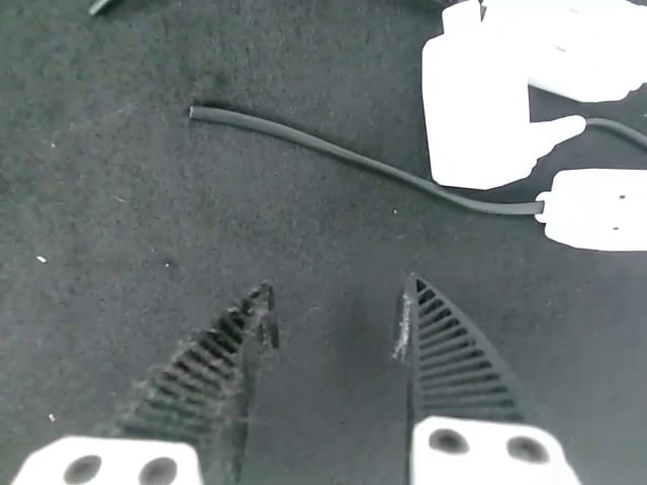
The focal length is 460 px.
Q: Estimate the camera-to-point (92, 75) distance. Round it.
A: about 6 in
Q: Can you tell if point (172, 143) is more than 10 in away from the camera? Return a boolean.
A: false
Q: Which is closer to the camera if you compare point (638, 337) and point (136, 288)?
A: point (136, 288)
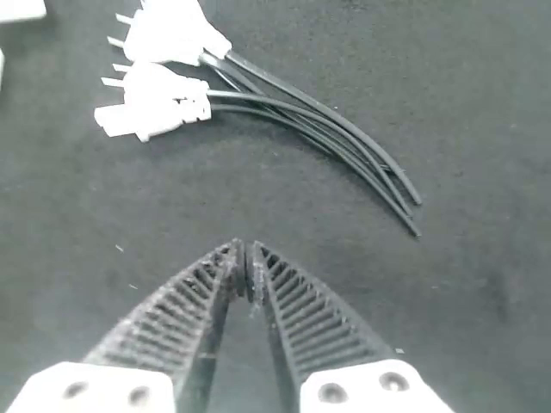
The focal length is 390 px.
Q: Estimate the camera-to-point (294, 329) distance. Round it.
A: about 4 in
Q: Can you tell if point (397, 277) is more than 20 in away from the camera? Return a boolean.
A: false
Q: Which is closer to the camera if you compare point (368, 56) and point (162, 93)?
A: point (162, 93)
